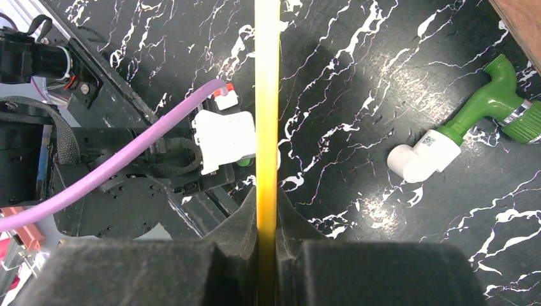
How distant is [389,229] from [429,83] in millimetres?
181

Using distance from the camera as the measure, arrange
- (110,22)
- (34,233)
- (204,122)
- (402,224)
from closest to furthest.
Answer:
(204,122)
(402,224)
(110,22)
(34,233)

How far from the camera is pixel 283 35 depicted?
1.214 feet

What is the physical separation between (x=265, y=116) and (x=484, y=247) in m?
0.35

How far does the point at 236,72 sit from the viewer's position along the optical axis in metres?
0.41

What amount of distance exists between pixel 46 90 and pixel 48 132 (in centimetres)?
51.1

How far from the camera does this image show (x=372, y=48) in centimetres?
32.8

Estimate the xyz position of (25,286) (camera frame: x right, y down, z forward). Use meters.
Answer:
(-0.745, 0.397, 0.833)

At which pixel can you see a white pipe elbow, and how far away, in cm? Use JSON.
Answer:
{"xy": [424, 156], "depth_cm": 28.3}

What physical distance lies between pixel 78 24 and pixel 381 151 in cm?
59.6

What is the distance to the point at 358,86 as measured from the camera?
340 millimetres

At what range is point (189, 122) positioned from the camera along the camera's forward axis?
293mm

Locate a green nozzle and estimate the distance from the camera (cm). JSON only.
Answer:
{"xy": [494, 95], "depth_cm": 26.8}

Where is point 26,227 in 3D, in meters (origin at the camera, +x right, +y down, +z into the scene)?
(-0.601, 0.176, 0.672)

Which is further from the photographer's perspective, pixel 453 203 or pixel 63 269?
pixel 453 203

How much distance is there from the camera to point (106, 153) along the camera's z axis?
23.1cm

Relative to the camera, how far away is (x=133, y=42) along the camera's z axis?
47.8 centimetres

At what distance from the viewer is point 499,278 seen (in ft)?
1.00

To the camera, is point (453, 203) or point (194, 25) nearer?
point (453, 203)
